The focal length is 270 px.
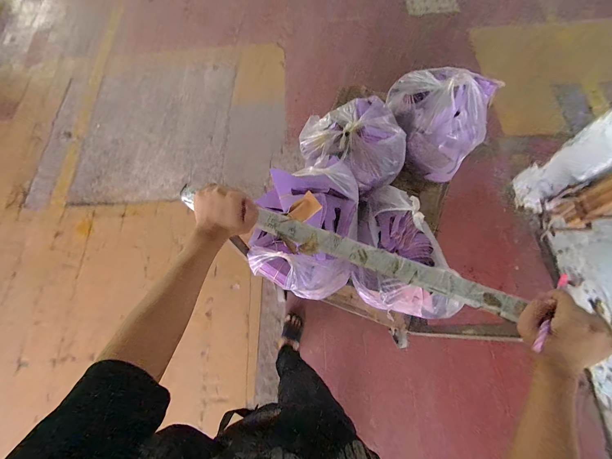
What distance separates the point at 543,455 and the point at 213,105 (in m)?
2.194

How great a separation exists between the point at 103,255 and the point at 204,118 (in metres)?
1.118

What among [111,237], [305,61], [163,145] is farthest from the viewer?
[305,61]

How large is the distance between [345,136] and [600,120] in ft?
3.590

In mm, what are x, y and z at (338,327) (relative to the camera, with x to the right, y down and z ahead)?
(179, 541, 1468)

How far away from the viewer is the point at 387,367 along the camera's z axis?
133.4cm

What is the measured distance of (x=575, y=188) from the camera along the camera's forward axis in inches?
47.98

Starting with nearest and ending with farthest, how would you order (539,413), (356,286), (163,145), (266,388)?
1. (539,413)
2. (356,286)
3. (266,388)
4. (163,145)

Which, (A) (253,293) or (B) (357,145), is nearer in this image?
(B) (357,145)

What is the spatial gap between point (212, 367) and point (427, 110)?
159.4cm

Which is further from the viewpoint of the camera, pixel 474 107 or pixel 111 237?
pixel 111 237

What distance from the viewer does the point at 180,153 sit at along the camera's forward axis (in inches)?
72.12

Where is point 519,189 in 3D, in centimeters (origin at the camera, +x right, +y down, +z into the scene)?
(125.4, -23.6, 156.8)

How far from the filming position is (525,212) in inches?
60.13

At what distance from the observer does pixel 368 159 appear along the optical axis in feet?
3.555

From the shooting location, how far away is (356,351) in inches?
56.07

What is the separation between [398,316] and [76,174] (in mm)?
2250

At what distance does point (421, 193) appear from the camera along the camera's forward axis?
130.2 centimetres

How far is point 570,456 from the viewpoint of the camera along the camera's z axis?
0.325 metres

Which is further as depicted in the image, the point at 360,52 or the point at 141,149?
the point at 360,52

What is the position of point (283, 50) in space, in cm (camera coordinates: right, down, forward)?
(-18.5, -145.8, 217.7)

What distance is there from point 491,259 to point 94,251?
8.043ft

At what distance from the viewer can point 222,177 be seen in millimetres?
1779
